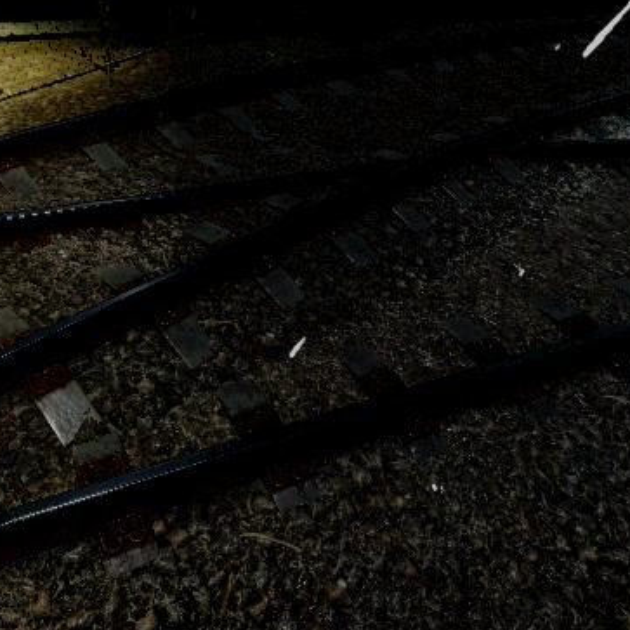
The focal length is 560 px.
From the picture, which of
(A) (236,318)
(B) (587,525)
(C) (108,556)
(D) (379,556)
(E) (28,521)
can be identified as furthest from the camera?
(A) (236,318)

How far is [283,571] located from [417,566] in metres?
0.58

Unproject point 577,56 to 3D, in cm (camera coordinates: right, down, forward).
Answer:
(373, -380, 851)

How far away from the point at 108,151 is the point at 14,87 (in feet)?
7.59

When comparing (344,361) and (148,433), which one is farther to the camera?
(344,361)

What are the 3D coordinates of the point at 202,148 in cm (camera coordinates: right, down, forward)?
(-100, -145, 465)

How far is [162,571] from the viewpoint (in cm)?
219

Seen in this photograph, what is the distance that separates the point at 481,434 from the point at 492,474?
0.68ft

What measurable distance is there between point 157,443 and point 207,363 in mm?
547

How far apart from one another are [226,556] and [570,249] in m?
3.55

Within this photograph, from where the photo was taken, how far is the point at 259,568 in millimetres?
2308

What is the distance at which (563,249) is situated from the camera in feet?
14.9

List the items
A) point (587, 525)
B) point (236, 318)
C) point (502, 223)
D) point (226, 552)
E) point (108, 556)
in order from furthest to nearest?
point (502, 223) → point (236, 318) → point (587, 525) → point (226, 552) → point (108, 556)

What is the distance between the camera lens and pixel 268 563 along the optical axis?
2.33m

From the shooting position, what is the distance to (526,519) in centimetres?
279

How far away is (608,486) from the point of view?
302cm

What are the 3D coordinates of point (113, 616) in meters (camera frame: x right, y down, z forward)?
(-0.76, 1.12, 2.05)

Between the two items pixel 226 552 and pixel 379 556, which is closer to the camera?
pixel 226 552

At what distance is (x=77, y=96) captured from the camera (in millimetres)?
5235

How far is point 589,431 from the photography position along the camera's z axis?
10.5ft

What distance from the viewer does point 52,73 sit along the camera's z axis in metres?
5.97

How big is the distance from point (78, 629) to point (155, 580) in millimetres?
311

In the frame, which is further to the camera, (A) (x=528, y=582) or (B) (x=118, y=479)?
(A) (x=528, y=582)
